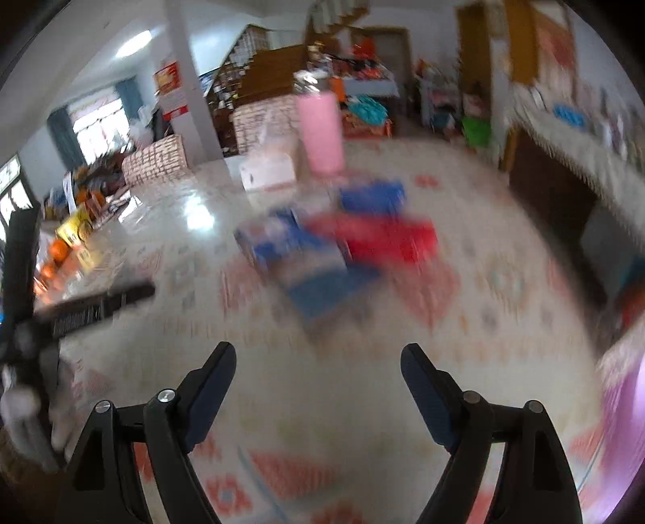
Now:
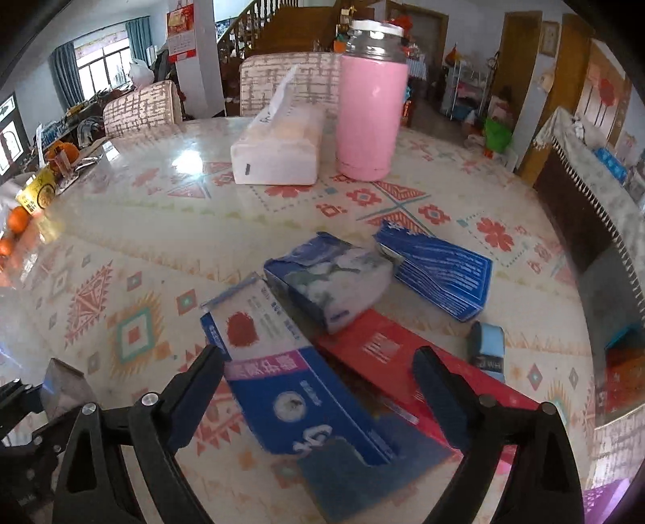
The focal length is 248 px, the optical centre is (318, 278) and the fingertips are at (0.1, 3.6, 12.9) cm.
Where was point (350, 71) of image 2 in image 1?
[301, 107]
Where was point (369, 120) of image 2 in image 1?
[320, 136]
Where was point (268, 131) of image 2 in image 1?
[261, 153]
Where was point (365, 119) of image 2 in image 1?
[318, 136]
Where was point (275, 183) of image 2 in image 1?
[270, 183]
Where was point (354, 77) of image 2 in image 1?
[304, 110]
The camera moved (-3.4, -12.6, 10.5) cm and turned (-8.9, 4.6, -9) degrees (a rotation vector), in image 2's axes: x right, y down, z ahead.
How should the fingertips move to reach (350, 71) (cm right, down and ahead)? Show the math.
Match in image 1: (301, 107)
Lens distortion: too large to triangulate
Depth ~ 17.0 cm
Right of the camera ~ 3.0 cm
Down from the camera ~ -19.3 cm
Offset = (right, down, depth) - fingertips = (3.0, -19.3, 17.0) - (0.1, 3.6, 12.9) = (2.9, -22.9, 4.1) cm
Between the fingers? no
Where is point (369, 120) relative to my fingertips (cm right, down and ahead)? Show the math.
Match in image 1: (320, 136)
Lens distortion: too large to triangulate
Depth ~ 20.5 cm
Right of the camera ~ 5.0 cm
Down from the camera ~ -15.6 cm
Offset = (right, down, depth) - fingertips = (5.0, -15.6, 20.5) - (0.1, 3.6, 12.9) = (4.9, -19.2, 7.6) cm
Between the fingers? no
